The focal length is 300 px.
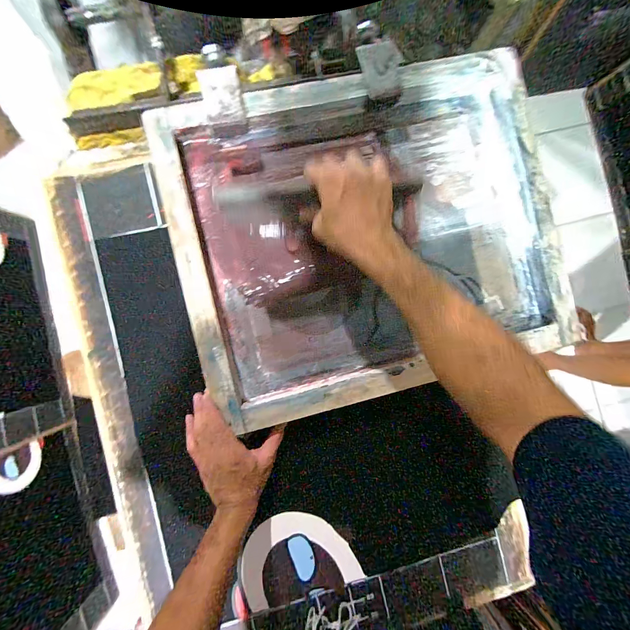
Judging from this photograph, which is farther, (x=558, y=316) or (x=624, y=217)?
(x=624, y=217)

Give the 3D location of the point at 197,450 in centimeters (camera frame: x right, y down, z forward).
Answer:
(-16.4, 18.9, 41.7)

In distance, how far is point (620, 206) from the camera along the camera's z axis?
4.455 feet

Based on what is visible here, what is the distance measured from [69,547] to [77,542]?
2.5cm

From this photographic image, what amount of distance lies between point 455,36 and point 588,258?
1189 millimetres

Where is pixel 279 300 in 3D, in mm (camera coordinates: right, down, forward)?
(-55, -23, 458)

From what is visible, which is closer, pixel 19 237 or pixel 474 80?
pixel 474 80

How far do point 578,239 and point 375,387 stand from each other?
153.6cm

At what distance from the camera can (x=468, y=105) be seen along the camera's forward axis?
488 millimetres

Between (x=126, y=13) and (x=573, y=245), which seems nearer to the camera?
(x=126, y=13)

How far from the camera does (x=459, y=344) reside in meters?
0.288

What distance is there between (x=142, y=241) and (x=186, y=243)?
0.323ft

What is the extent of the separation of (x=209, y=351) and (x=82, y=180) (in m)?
0.312

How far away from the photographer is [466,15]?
76.0 cm

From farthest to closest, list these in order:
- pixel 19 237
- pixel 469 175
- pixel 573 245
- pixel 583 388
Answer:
pixel 573 245
pixel 583 388
pixel 19 237
pixel 469 175

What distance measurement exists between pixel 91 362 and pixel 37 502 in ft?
3.354

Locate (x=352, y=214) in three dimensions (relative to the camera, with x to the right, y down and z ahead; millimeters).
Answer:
(39, -106, 315)

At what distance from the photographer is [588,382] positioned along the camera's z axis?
4.097 feet

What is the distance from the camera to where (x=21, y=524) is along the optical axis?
969 mm

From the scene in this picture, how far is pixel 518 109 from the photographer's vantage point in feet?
1.495

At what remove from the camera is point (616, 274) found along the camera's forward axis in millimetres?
1351

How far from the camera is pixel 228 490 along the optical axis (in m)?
0.411

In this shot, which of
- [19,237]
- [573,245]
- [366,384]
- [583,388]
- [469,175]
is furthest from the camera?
[573,245]
